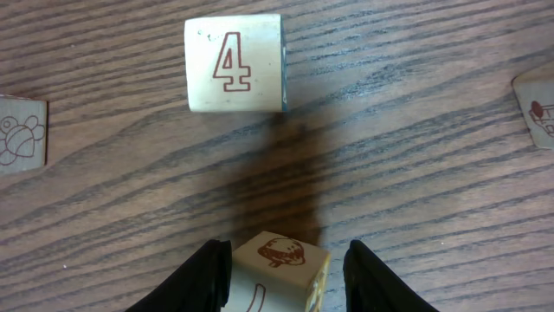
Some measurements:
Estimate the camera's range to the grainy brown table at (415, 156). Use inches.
Approx. 4.6 in

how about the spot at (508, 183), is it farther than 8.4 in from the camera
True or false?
False

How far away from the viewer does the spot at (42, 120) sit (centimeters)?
Approx. 12.4 cm

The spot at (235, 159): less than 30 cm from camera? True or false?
True

